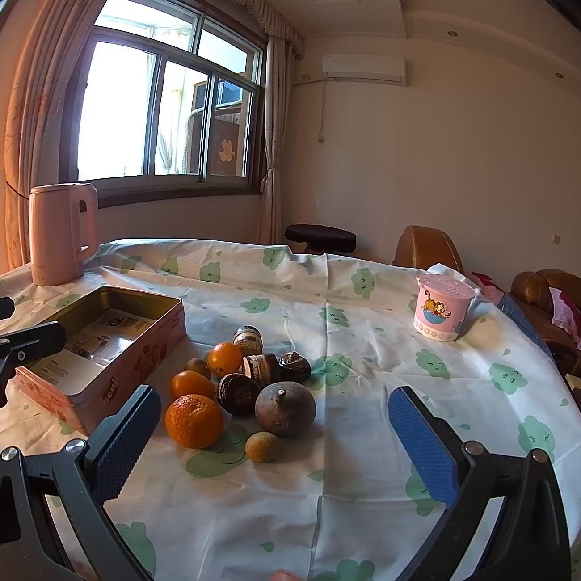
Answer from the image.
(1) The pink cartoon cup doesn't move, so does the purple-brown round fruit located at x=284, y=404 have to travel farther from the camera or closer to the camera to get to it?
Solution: Farther
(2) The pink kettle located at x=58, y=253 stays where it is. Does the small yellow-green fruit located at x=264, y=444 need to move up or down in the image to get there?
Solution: Up
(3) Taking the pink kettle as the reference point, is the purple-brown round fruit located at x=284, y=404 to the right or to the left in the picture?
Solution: Right
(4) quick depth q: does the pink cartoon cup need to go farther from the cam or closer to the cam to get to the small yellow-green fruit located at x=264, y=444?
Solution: Closer
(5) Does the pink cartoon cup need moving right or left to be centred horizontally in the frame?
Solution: Left
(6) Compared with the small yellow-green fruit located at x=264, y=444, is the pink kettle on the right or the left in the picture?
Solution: Left
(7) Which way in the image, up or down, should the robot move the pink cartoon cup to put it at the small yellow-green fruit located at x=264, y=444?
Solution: Down
